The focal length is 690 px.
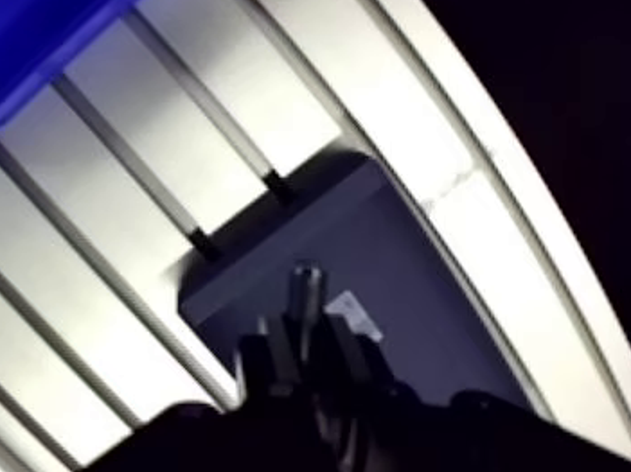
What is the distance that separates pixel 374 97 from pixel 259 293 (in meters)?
0.120

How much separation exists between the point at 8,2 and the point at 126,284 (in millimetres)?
165

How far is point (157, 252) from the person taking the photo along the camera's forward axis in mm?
359

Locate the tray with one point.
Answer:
(396,253)

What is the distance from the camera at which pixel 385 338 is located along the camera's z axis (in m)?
0.387

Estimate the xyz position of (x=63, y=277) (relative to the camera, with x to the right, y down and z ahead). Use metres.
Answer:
(-0.135, 0.022, 0.354)

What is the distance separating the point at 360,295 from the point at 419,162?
79mm

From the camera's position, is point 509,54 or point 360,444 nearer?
point 360,444

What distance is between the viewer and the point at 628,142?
144.5 cm

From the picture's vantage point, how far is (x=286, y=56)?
1.158 feet

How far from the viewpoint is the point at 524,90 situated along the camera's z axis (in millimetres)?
1365

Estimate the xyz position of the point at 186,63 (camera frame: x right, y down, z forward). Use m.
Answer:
(-0.064, -0.088, 0.339)

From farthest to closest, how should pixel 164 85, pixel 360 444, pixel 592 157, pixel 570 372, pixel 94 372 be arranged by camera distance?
pixel 592 157
pixel 570 372
pixel 94 372
pixel 164 85
pixel 360 444

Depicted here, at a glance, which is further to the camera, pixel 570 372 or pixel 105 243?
pixel 570 372

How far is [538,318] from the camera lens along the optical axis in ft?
1.344

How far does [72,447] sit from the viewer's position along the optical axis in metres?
0.378

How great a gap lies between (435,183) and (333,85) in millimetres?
78

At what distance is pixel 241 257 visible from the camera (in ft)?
1.103
